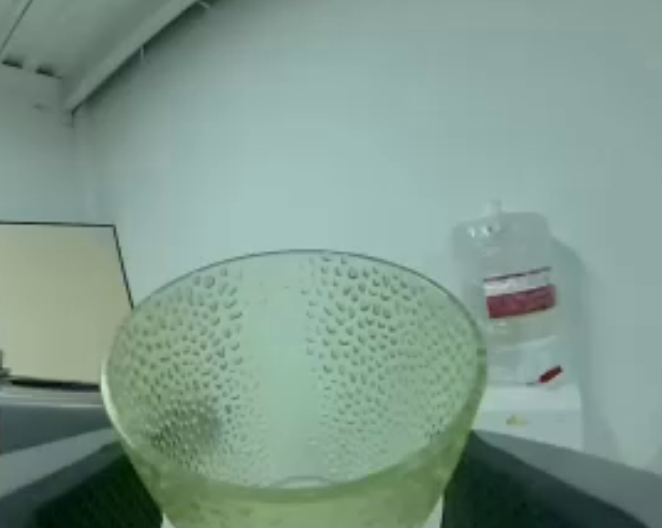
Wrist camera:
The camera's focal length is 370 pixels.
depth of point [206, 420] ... 9.8 cm.
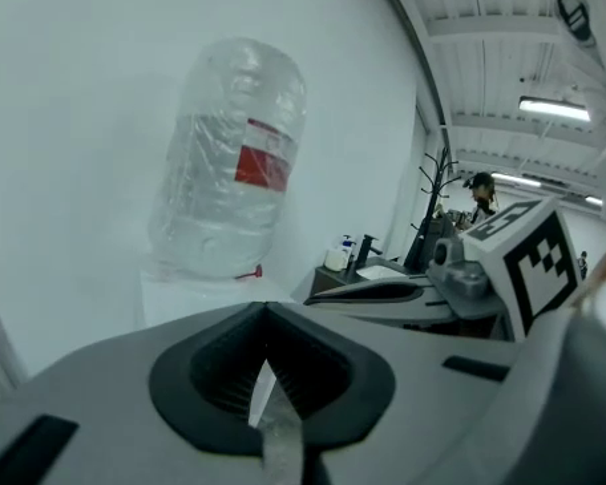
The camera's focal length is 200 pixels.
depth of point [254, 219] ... 32.4 cm.
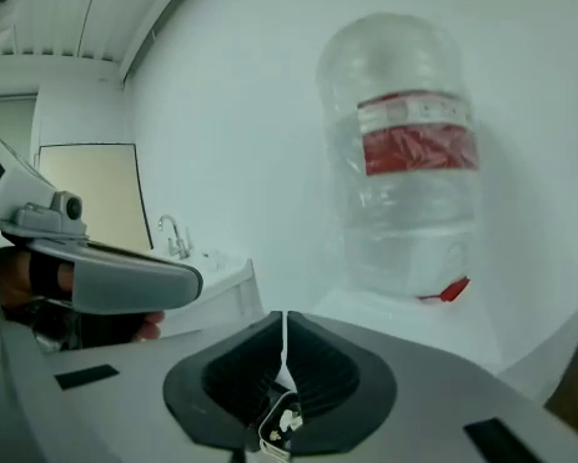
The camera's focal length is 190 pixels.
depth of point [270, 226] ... 66.9 cm.
